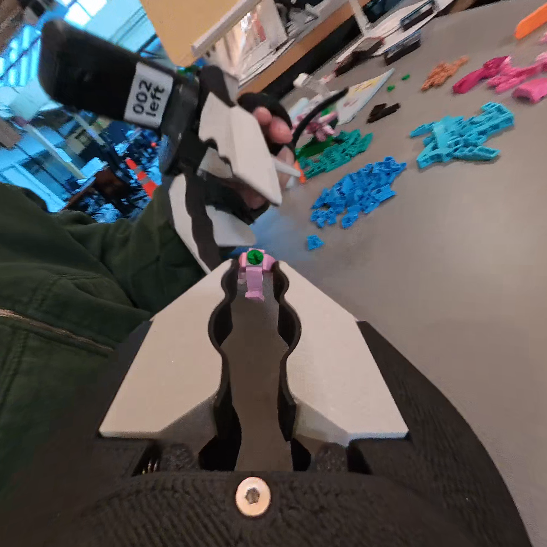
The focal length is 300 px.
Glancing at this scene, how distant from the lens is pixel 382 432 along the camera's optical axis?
0.208 ft

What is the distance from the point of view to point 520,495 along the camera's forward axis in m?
0.116

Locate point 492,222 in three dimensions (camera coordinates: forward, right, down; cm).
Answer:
(20.9, 14.4, -3.3)

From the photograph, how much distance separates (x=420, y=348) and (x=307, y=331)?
114mm

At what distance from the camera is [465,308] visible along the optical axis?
17.8 centimetres

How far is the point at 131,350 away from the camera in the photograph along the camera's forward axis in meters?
0.081

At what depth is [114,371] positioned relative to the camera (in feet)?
0.244

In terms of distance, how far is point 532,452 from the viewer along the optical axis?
0.402 feet

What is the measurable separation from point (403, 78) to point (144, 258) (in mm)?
440

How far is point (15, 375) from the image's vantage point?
205 mm

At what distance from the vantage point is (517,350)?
0.150 metres

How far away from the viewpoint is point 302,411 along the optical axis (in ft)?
0.222

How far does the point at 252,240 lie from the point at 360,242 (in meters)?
0.100

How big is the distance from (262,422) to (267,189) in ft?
0.491

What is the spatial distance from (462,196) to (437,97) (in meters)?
0.198

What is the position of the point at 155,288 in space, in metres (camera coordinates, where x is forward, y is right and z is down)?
(0.364, -0.150, 0.019)

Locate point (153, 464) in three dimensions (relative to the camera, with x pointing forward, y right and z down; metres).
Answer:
(0.059, -0.025, 0.040)

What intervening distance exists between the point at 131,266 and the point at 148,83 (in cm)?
21.1
